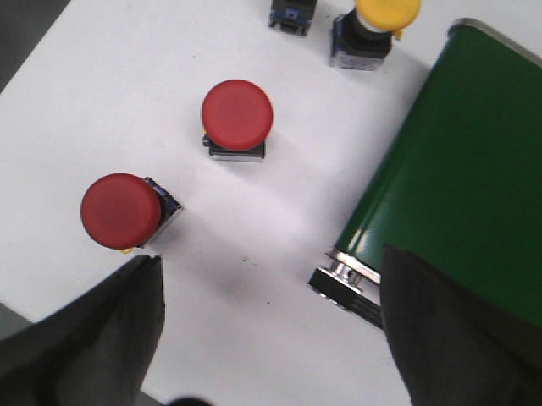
Calculate the gripper-frame translation, excluding approach, that aligns the gripper with the yellow button. Answer in cm. A rough figure will do. Answer in JSON. Count right and down as positive.
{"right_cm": 7, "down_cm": -8}
How much more forward travel do the fingers need to be level with the yellow button in cm? A rough figure will do. Answer in JSON.
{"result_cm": 15}
